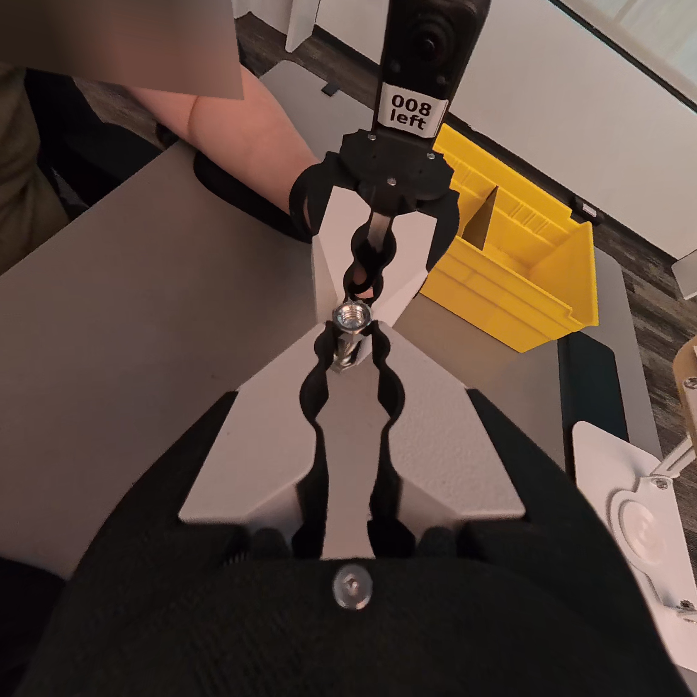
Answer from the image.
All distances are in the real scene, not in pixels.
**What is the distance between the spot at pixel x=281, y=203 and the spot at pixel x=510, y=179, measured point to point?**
Straight line: 32.9 centimeters.

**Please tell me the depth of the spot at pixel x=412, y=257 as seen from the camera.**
Close to 18.2 centimeters.

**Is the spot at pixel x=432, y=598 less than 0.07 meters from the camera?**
yep

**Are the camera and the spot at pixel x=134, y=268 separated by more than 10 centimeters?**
yep

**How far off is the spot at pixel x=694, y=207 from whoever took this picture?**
Looks like 241.8 centimeters.

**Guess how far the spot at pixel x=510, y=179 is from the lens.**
Roughly 46.7 centimeters from the viewpoint.

